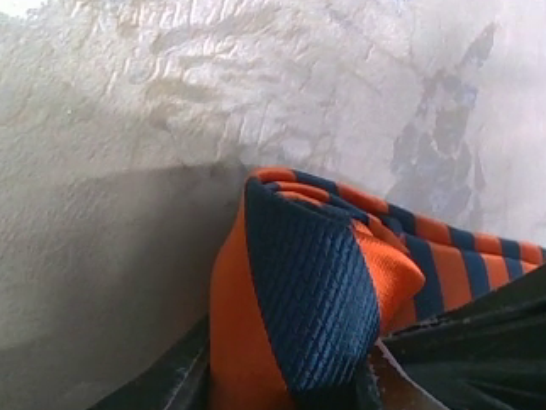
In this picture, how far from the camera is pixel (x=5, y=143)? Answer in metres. 0.119
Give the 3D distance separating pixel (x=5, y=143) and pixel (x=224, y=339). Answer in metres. 0.052
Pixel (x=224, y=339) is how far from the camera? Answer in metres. 0.109
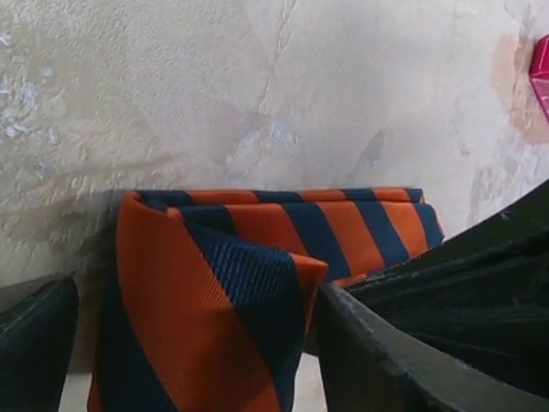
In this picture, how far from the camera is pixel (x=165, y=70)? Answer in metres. 0.166
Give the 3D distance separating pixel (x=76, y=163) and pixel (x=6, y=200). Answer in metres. 0.022
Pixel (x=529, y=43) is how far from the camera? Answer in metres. 0.478
